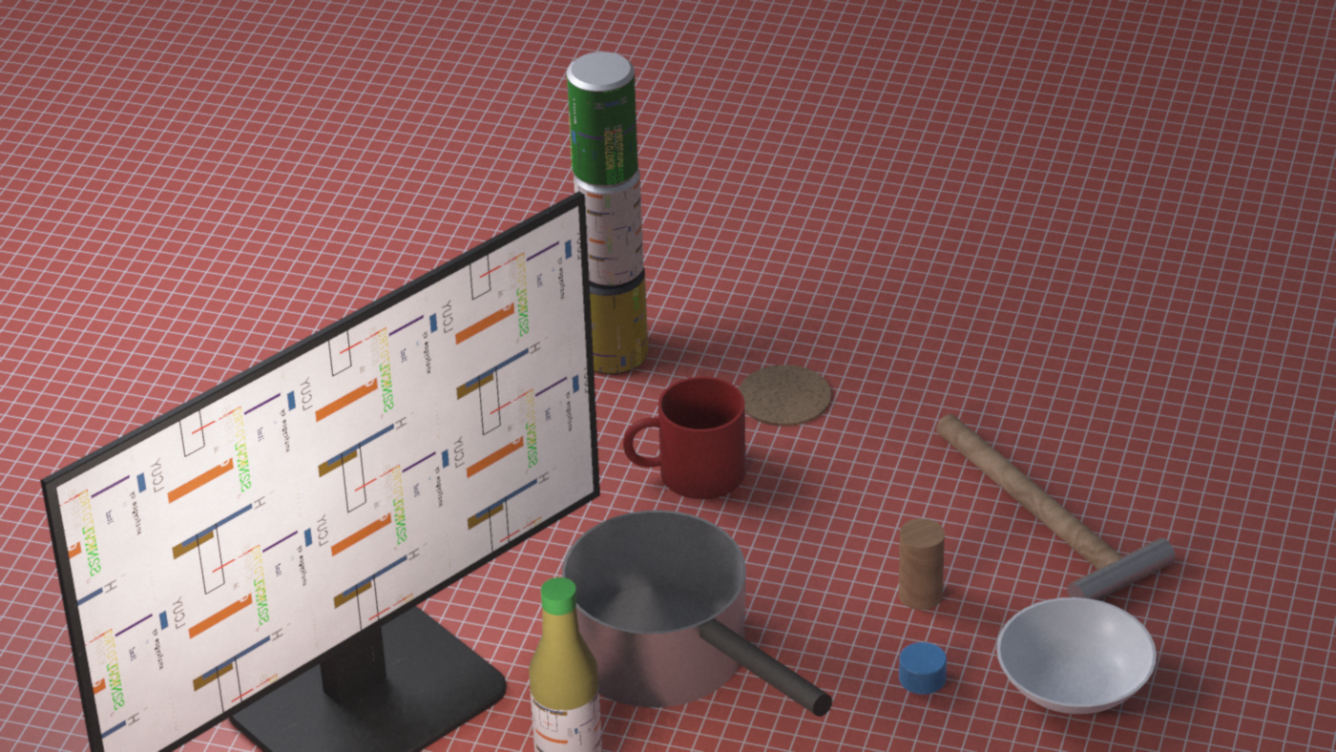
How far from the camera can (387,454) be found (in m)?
3.03

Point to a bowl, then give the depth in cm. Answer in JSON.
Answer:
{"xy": [1075, 655], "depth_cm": 319.7}

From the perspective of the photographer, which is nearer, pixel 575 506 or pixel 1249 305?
pixel 575 506

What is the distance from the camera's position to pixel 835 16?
13.323ft

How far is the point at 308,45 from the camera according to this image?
4043 millimetres

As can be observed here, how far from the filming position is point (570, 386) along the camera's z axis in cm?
315.9

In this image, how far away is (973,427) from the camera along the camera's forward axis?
11.370 feet

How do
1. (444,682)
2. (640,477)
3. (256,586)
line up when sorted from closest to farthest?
1. (256,586)
2. (444,682)
3. (640,477)

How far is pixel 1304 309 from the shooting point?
141.76 inches

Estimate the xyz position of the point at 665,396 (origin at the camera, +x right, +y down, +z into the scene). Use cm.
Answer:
(-0.2, 2.0, 338.6)

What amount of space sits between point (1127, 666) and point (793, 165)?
0.87 meters

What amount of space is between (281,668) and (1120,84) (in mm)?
1362

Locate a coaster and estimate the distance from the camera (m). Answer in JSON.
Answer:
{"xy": [785, 395], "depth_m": 3.506}

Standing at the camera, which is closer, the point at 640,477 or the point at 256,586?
the point at 256,586

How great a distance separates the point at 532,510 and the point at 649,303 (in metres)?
0.49

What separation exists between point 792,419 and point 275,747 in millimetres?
666

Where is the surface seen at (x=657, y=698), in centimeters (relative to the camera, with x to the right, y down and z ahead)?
(-1.0, 29.5, 315.6)

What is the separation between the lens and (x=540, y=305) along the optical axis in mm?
3077

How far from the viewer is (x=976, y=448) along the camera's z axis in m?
3.40
